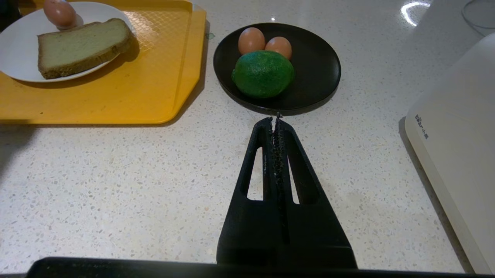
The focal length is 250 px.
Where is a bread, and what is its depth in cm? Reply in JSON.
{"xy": [76, 48], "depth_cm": 37.4}
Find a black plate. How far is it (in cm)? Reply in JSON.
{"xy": [315, 61], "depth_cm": 41.0}
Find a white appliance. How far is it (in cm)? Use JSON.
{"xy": [449, 124], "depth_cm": 26.7}
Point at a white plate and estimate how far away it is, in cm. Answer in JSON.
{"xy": [33, 25], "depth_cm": 41.5}
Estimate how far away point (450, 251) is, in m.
0.27
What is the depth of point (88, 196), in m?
0.28
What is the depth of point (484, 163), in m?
0.23
